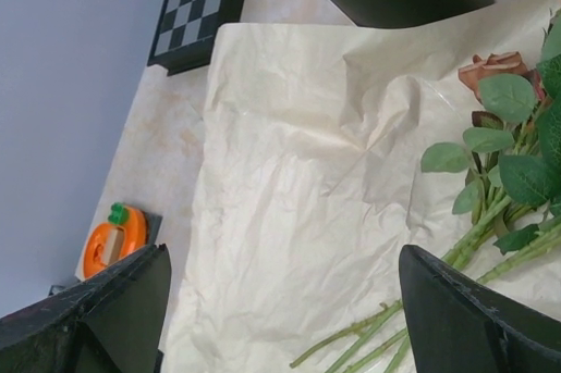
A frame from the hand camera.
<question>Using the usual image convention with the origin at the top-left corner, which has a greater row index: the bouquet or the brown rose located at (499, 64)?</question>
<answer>The bouquet.</answer>
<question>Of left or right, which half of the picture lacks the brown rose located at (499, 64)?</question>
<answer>Left.</answer>
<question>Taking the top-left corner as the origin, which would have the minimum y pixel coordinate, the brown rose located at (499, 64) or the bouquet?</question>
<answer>The brown rose.</answer>
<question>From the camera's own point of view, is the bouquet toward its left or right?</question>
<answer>Right.</answer>
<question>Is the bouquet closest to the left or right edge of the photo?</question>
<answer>Right.</answer>
